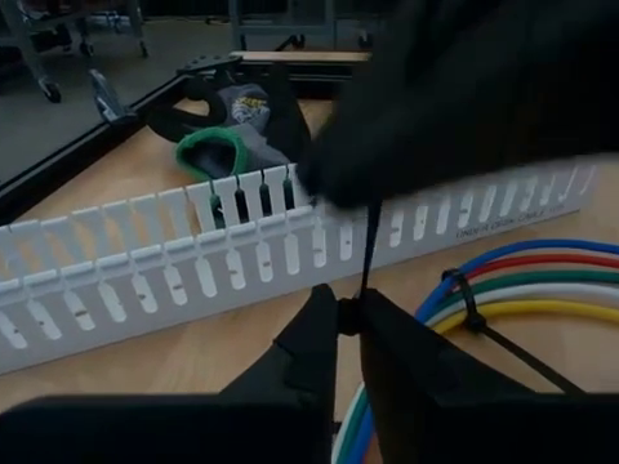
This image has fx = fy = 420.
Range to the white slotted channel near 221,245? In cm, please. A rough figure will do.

~19 cm

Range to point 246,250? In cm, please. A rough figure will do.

~19 cm

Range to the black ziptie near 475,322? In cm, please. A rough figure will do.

~19 cm

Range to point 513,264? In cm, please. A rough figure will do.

~23 cm

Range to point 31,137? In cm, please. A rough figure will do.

~229 cm

